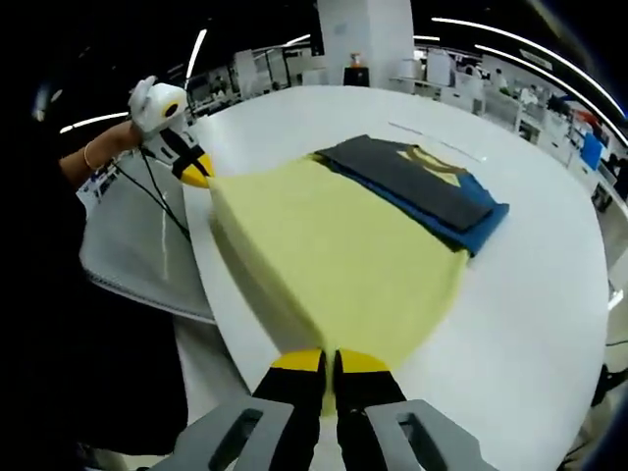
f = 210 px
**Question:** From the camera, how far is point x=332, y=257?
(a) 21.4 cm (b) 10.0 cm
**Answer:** (a) 21.4 cm

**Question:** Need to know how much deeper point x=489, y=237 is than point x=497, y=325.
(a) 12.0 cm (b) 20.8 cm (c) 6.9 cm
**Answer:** (c) 6.9 cm

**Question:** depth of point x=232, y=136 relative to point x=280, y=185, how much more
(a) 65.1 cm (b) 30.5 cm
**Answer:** (b) 30.5 cm

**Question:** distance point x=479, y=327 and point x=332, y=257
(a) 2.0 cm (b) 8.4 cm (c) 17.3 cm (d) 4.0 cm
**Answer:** (c) 17.3 cm

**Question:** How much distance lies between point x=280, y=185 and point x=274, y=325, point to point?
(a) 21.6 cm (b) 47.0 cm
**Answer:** (a) 21.6 cm

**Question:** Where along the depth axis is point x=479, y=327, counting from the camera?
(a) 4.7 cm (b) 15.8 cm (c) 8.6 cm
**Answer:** (b) 15.8 cm

